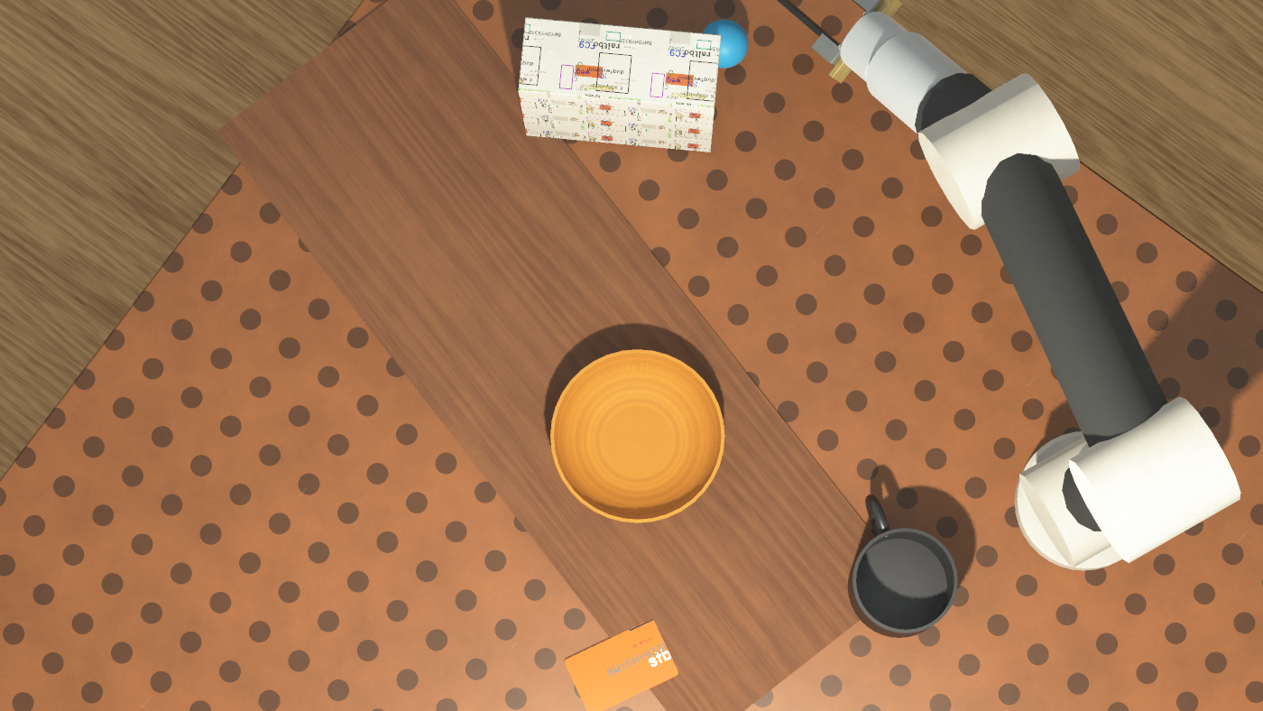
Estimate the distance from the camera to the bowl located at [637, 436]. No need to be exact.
3.5m
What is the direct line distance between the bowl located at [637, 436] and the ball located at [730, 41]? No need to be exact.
0.4m
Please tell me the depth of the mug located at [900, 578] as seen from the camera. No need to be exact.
3.5m
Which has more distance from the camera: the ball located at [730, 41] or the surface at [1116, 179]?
the surface at [1116, 179]
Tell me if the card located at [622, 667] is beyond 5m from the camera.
no
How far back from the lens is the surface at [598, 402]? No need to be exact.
3.5m
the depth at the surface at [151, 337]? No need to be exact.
3.5m
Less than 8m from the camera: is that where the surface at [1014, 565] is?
yes
